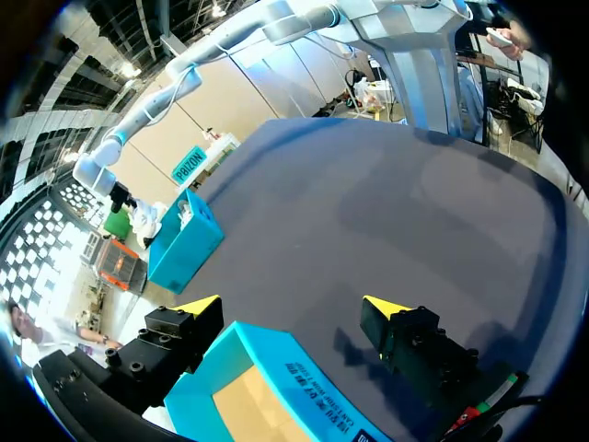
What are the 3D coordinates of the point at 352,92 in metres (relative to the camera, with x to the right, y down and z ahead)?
(0.834, -1.842, 2.140)

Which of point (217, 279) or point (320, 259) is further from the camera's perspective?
point (217, 279)

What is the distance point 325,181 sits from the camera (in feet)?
1.72

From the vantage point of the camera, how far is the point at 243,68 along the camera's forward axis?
1.67m

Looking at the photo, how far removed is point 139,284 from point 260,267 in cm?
394.2

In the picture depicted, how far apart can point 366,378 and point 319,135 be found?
0.75 m

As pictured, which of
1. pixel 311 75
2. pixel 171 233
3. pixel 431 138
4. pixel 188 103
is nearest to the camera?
pixel 431 138

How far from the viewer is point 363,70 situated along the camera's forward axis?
201.5 centimetres

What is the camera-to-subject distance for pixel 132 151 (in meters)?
1.73

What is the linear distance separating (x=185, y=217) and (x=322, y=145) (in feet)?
1.91

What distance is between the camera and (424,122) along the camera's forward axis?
63.6cm

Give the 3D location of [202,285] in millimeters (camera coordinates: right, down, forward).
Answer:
(-295, 196, 565)

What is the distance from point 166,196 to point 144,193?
332mm

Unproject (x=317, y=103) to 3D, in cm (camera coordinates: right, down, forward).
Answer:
(36.2, -174.7, 237.7)

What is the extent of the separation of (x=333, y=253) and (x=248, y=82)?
2.33 metres

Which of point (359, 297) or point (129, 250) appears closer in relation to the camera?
point (359, 297)

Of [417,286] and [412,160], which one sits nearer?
[417,286]

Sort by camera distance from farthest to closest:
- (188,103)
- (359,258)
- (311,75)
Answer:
(311,75), (188,103), (359,258)

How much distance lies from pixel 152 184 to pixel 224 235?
227.5 cm

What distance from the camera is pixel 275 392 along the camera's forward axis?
0.519 ft

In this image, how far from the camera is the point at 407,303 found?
0.26 meters

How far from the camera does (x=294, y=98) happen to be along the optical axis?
2.19m

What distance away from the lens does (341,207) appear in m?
0.45
